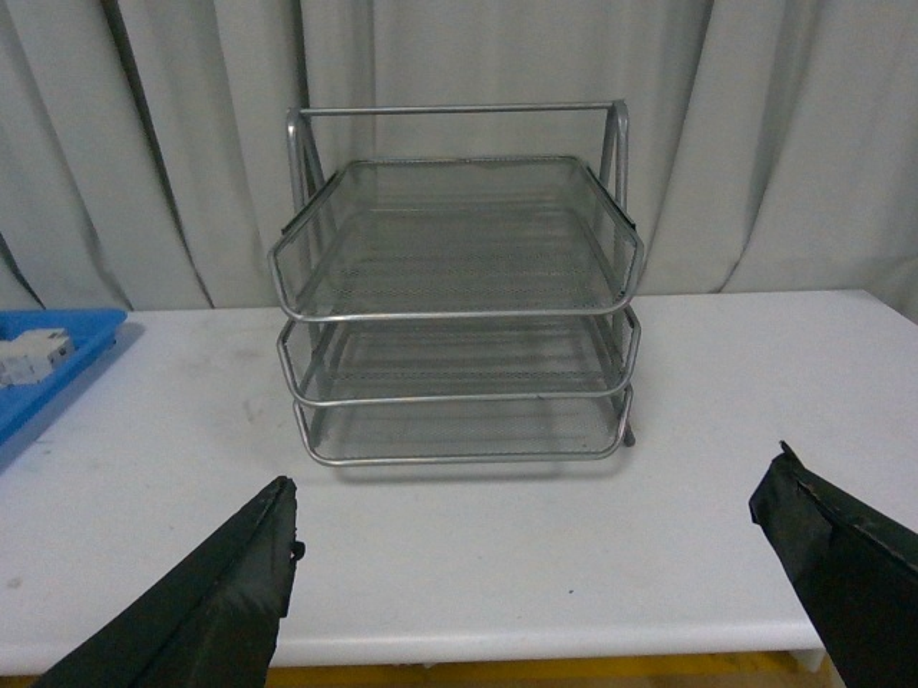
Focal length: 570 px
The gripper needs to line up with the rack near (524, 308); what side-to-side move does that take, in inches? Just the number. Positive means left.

-1.3

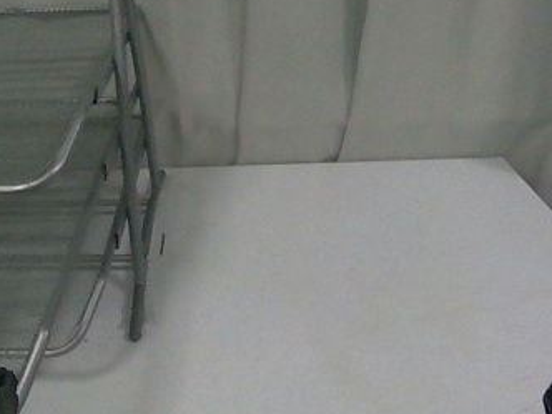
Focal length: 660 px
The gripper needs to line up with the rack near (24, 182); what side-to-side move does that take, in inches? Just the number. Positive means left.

4.6

